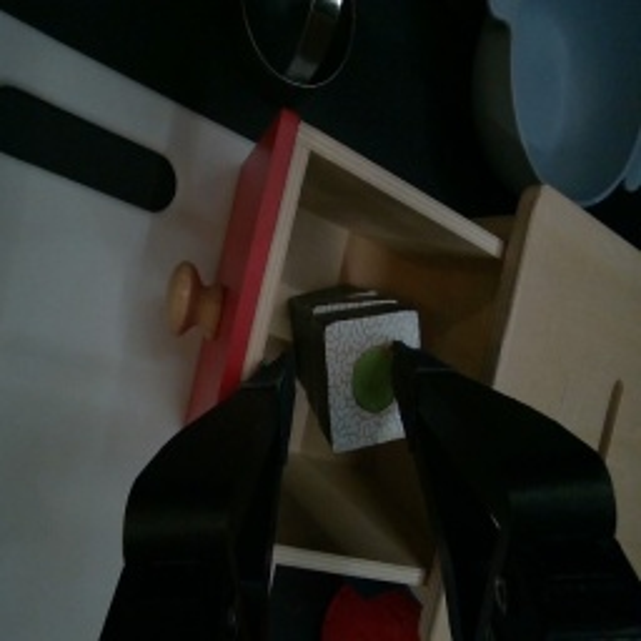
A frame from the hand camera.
From the camera's point of view, how much farther is the point at column 21, row 146 than the point at column 416, row 451?
[A] 2.8 cm [B] 1.4 cm [C] 10.6 cm [D] 5.4 cm
D
From the camera's point of view, how much farther is the point at column 326, row 123 than the point at column 111, row 239?
[A] 13.0 cm [B] 3.4 cm [C] 1.8 cm [D] 6.7 cm
B
What's the range from the camera to the point at column 214, row 276?
[A] 37.3 cm [B] 12.5 cm [C] 64.6 cm [D] 21.6 cm
D
How far away does the point at column 103, row 461 sit from the point where this was shot?
[A] 13.0 cm [B] 20.6 cm
B
I want to know how far the point at column 106, row 349 is from the camera.
[A] 20.1 cm [B] 42.3 cm [C] 187.4 cm [D] 89.1 cm
A
Give an estimate of the distance between the point at column 103, row 461 and the point at column 21, row 146.
[A] 5.6 cm [B] 12.1 cm [C] 2.6 cm
B
Estimate how far the point at column 416, row 451 lies from the point at column 326, row 123 in the physical scene.
[A] 2.8 cm [B] 5.0 cm [C] 9.0 cm [D] 16.2 cm
D
